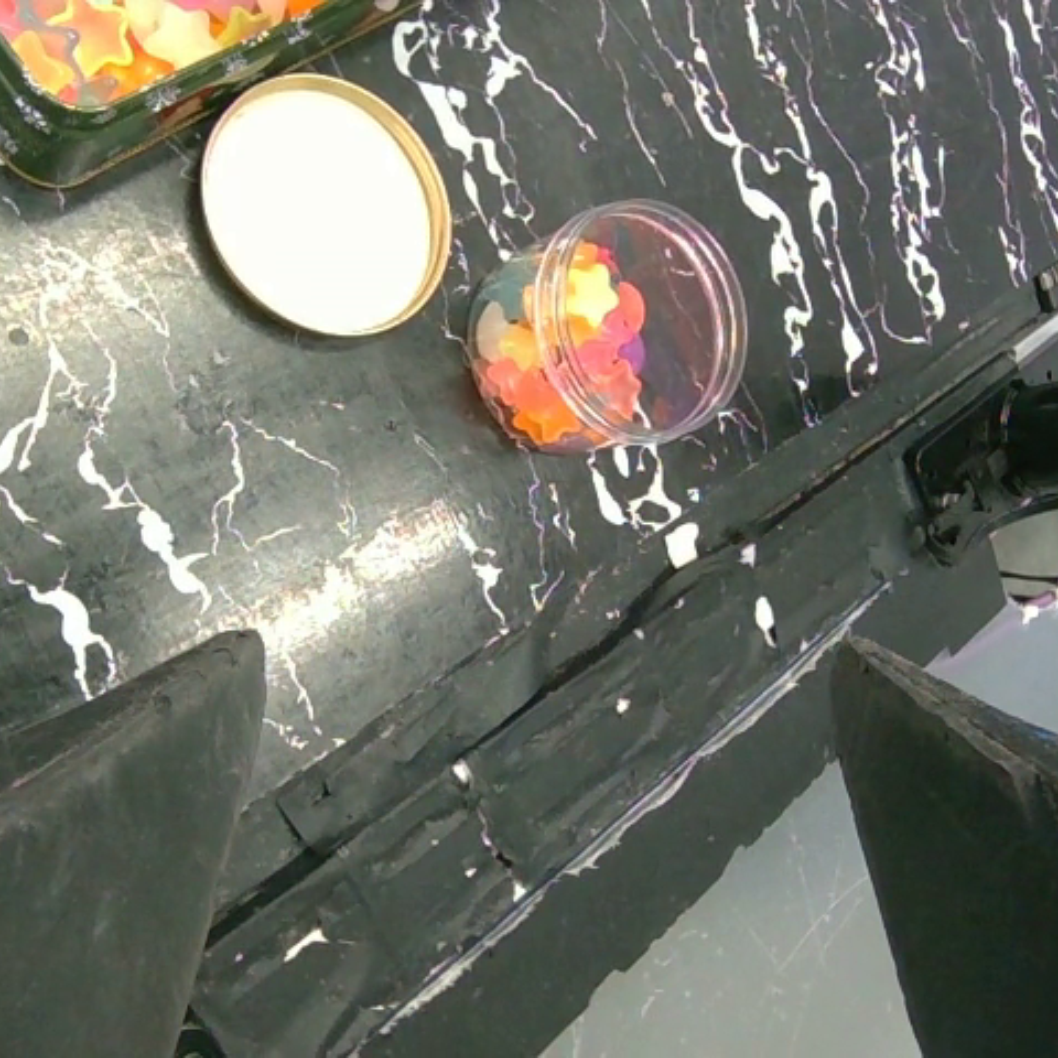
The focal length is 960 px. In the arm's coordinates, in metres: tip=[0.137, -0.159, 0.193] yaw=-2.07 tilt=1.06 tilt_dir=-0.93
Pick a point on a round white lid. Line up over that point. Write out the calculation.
Round white lid: pixel (318, 175)
Where the gripper would land: (202, 612)
Gap right in the image ≈ 0.033 m
Gap up in the image ≈ 0.144 m
Image right, in the arm's axes = (cos(yaw), sin(yaw)) = (cos(-2.07), sin(-2.07)) = (-0.479, -0.878)
Image up, in the arm's axes = (-sin(yaw), cos(yaw)) = (0.878, -0.479)
Move = gap right · image right + gap up · image up = 0.033 · (-0.479, -0.878) + 0.144 · (0.878, -0.479) = (0.111, -0.098) m
Target = tip + move = (0.137, -0.159) + (0.111, -0.098) = (0.248, -0.257) m
Length of the move = √(0.111² + (-0.098)²) = 0.148 m
Lined up before moving (within 0.02 m)? 0.148 ≥ 0.02, so no
